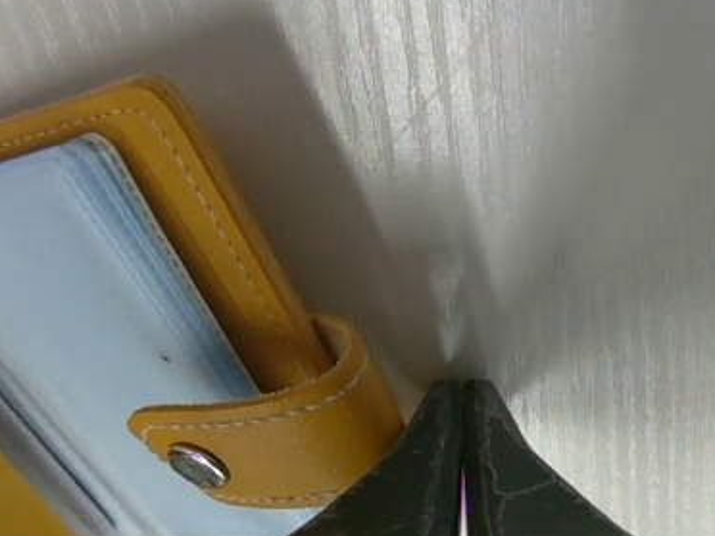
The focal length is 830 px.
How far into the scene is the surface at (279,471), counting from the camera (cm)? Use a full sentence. Along the camera's viewing axis, the surface at (279,471) is 12.4 cm out.
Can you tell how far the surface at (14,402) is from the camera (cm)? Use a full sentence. In this image, the depth of the surface at (14,402) is roughly 16.8 cm.
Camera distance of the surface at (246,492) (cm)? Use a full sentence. The camera sees the surface at (246,492) at a depth of 13.0 cm.
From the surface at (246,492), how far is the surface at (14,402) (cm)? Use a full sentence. The surface at (14,402) lies at a distance from the surface at (246,492) of about 6.2 cm.
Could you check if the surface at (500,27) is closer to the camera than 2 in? no
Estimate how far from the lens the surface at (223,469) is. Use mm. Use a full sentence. In camera coordinates, the surface at (223,469) has a depth of 128 mm.
